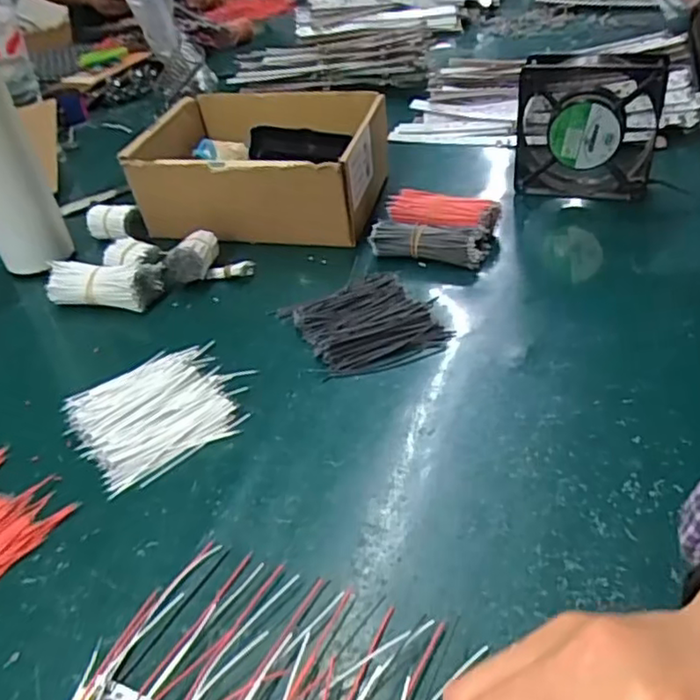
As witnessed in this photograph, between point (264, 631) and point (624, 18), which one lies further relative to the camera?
point (624, 18)

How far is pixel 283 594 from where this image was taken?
1.051 feet

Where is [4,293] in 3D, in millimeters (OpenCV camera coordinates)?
(-328, -54, 608)

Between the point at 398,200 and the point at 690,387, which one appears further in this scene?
the point at 398,200

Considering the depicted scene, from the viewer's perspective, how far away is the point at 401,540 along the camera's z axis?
338 mm

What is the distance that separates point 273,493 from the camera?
37.1cm

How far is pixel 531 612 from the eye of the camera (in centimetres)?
29.8

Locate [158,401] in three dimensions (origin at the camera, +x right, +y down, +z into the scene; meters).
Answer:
(-0.131, 0.035, 0.440)

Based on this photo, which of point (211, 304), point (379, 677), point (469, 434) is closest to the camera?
point (379, 677)

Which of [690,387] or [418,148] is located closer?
[690,387]

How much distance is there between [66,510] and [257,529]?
11.9 cm

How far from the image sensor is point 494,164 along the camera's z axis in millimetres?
693

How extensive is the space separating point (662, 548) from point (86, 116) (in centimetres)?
98.3

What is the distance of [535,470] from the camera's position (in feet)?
1.197

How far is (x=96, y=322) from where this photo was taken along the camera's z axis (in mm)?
555

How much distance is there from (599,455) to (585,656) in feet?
0.622

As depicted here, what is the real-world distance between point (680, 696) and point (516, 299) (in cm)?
34.4

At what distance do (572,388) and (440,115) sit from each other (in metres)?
0.486

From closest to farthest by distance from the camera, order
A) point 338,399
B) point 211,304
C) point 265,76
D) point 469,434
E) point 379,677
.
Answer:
point 379,677 → point 469,434 → point 338,399 → point 211,304 → point 265,76

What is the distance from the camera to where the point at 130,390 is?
0.454m

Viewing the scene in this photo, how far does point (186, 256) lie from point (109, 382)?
145 mm

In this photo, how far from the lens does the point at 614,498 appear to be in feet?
1.129

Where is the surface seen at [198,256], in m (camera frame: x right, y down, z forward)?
(-0.134, -0.083, 0.566)
